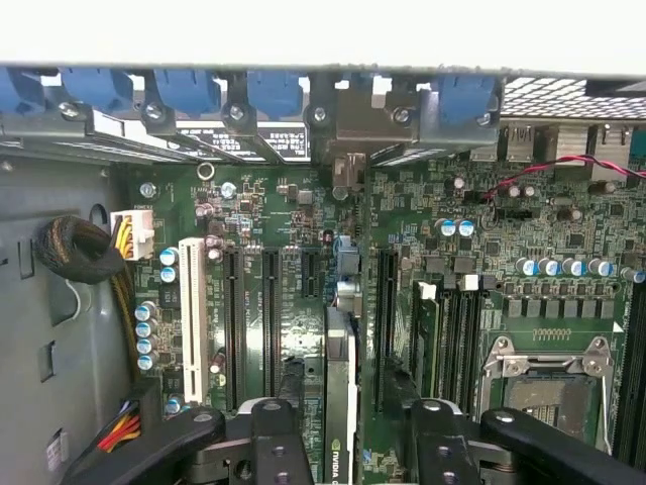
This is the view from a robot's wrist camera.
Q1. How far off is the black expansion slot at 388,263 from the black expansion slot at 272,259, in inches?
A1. 2.4

